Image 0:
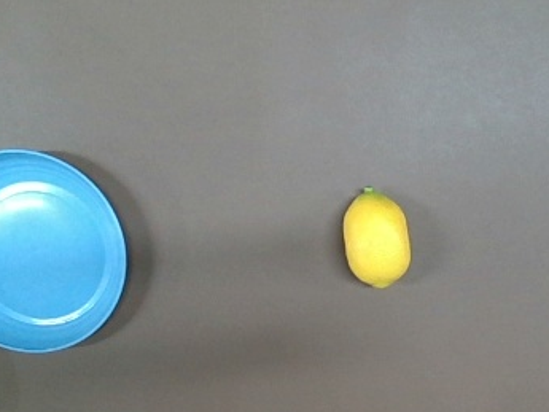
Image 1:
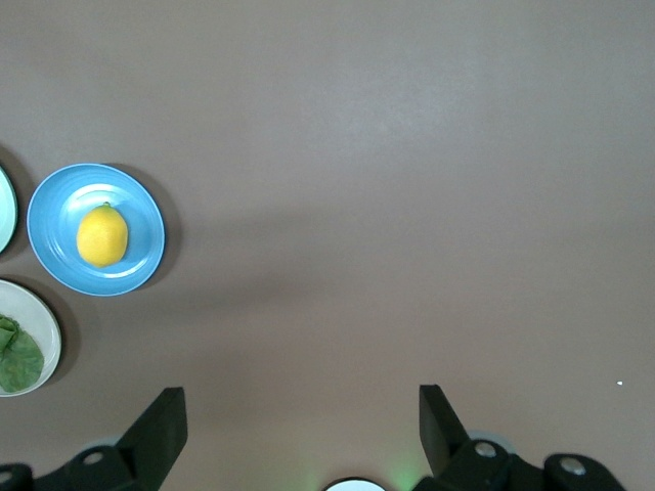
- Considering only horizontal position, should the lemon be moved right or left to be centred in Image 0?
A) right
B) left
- B) left
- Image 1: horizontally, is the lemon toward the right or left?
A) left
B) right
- A) left
